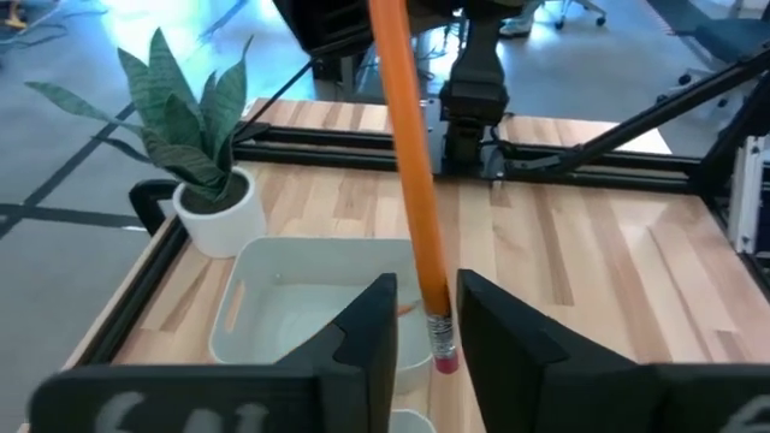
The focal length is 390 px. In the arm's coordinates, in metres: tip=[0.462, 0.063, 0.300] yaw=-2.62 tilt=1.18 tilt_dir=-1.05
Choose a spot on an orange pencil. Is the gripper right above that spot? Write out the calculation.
Orange pencil: at (424, 203)
Spot straight below the gripper: (424, 288)
Offset right in the image ≈ -0.002 m
Offset up in the image ≈ 0.003 m
Image right, in the arm's axes = (cos(yaw), sin(yaw)) = (cos(-2.62), sin(-2.62)) = (-0.867, -0.498)
Image up, in the arm's axes = (-sin(yaw), cos(yaw)) = (0.498, -0.867)
Move = offset right × image right + offset up × image up = -0.002 × (-0.867, -0.498) + 0.003 × (0.498, -0.867) = (0.003, -0.002) m
Target = tip + move = (0.462, 0.063) + (0.003, -0.002) = (0.465, 0.061) m
Length of the move = √(0.003² + (-0.002)²) = 0.004 m
Lined up (within 0.02 m)? 0.004 < 0.02, so yes
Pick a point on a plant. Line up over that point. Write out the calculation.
Plant: at (185, 132)
Spot straight below the gripper: (424, 288)
Offset right in the image ≈ -0.211 m
Offset up in the image ≈ 0.273 m
Image right, in the arm's axes = (cos(yaw), sin(yaw)) = (cos(-2.62), sin(-2.62)) = (-0.867, -0.498)
Image up, in the arm's axes = (-sin(yaw), cos(yaw)) = (0.498, -0.867)
Move = offset right × image right + offset up × image up = -0.211 × (-0.867, -0.498) + 0.273 × (0.498, -0.867) = (0.319, -0.132) m
Target = tip + move = (0.462, 0.063) + (0.319, -0.132) = (0.781, -0.069) m
Length of the move = √(0.319² + (-0.132)²) = 0.345 m
Lined up before the move (within 0.02 m)? 0.345 ≥ 0.02, so no
